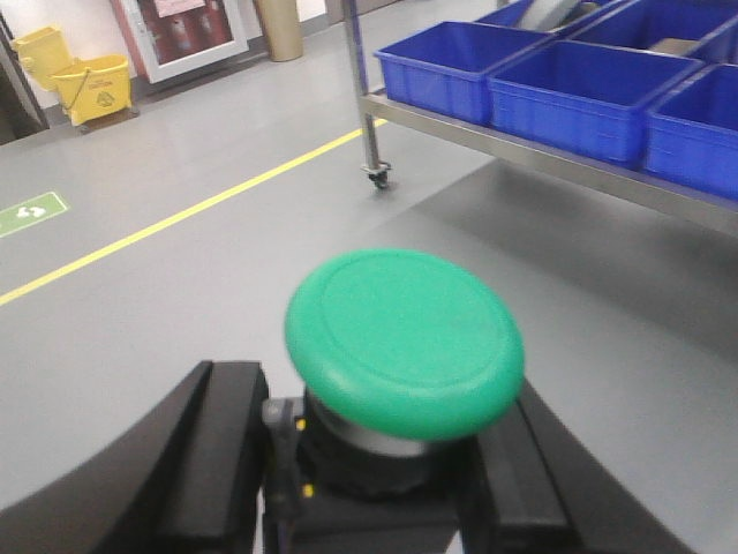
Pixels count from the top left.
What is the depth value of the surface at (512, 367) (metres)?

That's 0.091 m.

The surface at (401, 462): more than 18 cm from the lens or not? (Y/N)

N.

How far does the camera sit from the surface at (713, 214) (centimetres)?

The camera is 119.6 cm from the surface at (713, 214).

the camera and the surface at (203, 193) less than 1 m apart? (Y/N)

N.

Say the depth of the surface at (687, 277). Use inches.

Roughly 63.3 in.

